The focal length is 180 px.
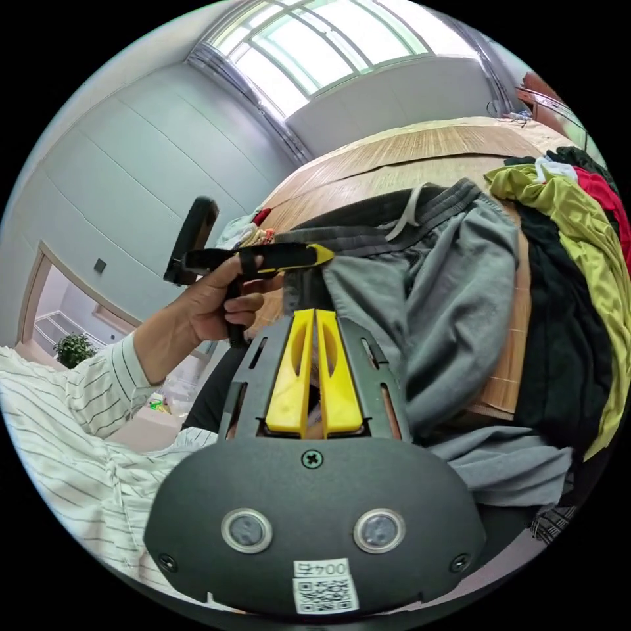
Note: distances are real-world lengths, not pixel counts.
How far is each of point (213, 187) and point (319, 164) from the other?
46.99 inches

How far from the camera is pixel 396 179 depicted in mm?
448

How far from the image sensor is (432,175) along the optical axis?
1.195 feet

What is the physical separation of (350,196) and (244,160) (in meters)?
2.070

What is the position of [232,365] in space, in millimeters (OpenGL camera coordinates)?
(-210, -116, -419)

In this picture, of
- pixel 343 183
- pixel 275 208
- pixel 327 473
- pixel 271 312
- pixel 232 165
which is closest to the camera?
pixel 327 473

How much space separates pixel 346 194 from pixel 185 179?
6.047 feet

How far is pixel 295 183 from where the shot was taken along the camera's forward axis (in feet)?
3.590

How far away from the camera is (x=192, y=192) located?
4.335 ft

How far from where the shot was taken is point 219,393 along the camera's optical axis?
14.78 inches

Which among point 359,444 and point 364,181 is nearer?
point 359,444

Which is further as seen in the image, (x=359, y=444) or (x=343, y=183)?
(x=343, y=183)

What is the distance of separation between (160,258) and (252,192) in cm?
126.3

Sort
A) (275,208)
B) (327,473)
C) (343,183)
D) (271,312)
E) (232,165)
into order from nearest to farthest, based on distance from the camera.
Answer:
(327,473) → (271,312) → (343,183) → (275,208) → (232,165)

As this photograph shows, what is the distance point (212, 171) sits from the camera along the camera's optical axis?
139.2cm

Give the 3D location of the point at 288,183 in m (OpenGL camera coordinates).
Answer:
(-0.229, 1.092, -1.238)

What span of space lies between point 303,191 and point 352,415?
1066mm

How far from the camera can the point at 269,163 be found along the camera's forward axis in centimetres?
182.1

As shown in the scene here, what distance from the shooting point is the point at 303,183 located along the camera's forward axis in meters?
0.978

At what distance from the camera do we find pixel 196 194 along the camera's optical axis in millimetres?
1356

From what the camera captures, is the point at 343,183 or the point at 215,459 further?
the point at 343,183

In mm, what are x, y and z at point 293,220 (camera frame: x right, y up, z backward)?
(-98, 401, -688)

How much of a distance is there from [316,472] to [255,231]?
82.1 cm
